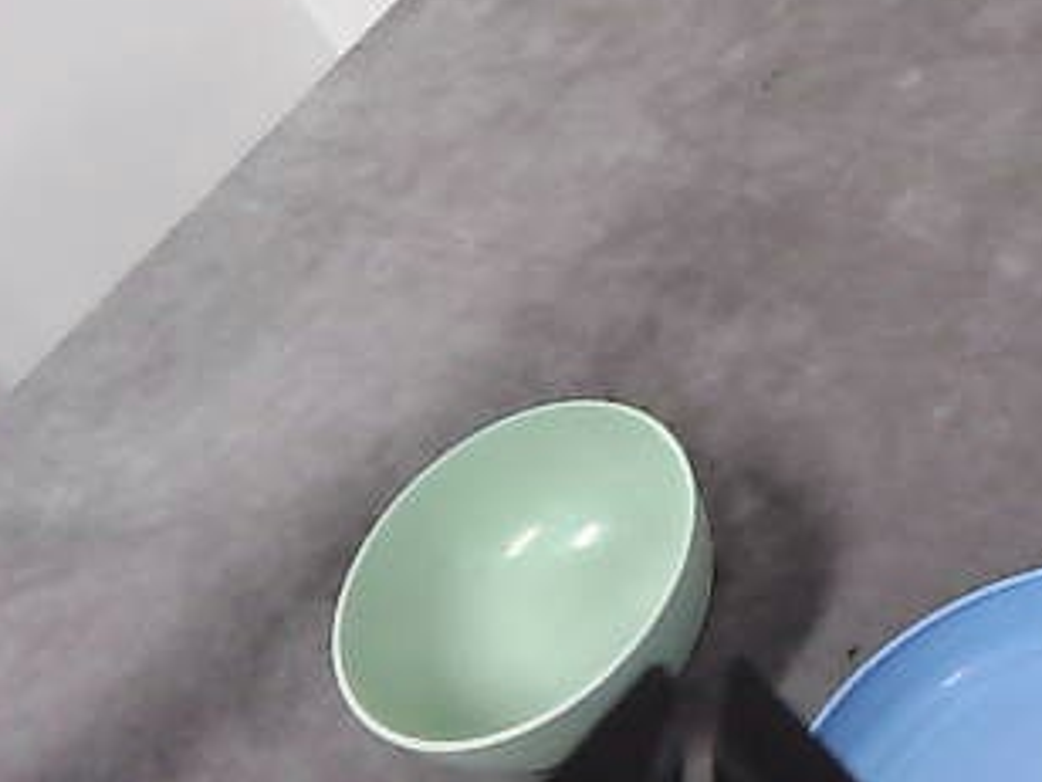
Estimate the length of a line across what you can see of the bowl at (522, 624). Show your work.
Physical size ≈ 13.6 cm
Edge pixels: (360, 719), (688, 458)
Size in the image = √((688 - 360)² + (719 - 458)²) = 419 px
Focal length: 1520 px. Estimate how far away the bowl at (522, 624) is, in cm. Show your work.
Distance from the camera = focal length × physical size / size in the image = 1520 × 13.6 / 419 = 49.3 cm
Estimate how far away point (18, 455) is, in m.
0.786
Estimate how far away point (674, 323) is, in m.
0.633
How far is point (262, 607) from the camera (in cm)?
62.6
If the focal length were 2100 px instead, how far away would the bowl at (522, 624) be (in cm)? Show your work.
Distance from the camera = focal length × physical size / size in the image = 2100 × 13.6 / 419 = 68.2 cm
